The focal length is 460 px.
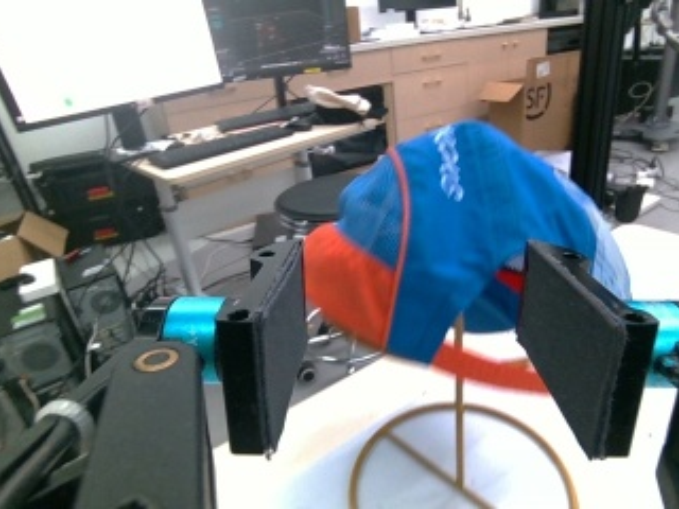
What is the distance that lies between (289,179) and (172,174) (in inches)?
29.36

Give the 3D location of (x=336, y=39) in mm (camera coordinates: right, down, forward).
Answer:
(-10, -828, 1770)

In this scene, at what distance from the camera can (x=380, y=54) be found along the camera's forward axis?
103.23 inches

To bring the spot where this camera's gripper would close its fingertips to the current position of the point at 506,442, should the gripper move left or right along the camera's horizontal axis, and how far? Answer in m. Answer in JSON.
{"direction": "right", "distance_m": 0.115}

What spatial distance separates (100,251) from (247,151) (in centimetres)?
65.3

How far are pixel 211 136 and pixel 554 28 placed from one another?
279.7 cm

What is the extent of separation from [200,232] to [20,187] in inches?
48.21

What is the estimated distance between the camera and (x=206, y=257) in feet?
7.370

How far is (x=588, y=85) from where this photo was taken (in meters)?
1.195

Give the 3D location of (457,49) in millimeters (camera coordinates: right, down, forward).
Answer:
(738, -1281, 2830)

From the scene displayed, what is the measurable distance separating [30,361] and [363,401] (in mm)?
1140

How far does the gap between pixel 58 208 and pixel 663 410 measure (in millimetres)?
2636

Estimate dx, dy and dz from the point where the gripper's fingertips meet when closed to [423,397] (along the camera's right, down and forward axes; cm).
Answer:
(5.9, 12.2, 30.0)

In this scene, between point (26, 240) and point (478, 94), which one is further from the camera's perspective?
point (478, 94)

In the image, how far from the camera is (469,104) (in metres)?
3.014

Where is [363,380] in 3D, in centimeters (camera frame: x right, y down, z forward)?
(2.5, 12.5, 45.6)

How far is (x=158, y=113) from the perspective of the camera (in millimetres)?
2151

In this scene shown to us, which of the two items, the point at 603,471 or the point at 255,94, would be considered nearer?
the point at 603,471

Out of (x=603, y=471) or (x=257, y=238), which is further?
(x=257, y=238)

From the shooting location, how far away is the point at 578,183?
4.334 feet

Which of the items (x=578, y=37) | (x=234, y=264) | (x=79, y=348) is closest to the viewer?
(x=79, y=348)

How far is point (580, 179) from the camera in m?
1.313

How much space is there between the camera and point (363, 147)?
282.9 cm

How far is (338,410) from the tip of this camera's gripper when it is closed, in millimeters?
340

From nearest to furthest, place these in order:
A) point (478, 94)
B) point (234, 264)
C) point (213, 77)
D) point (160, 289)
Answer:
point (213, 77) → point (160, 289) → point (234, 264) → point (478, 94)

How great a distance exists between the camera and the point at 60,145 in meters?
2.532

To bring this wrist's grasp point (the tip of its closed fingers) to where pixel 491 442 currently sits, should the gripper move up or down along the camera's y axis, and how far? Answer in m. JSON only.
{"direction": "down", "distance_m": 0.142}
